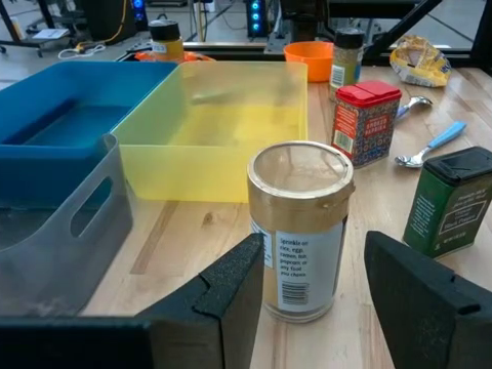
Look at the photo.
### To centre the red tin at (364,123) in the photo, should the camera be panned left or right?
Right

### Of the two upright gridlines in a rule-of-thirds overlay, which one, left or right, is closer to the red tin at (364,123)?
Right

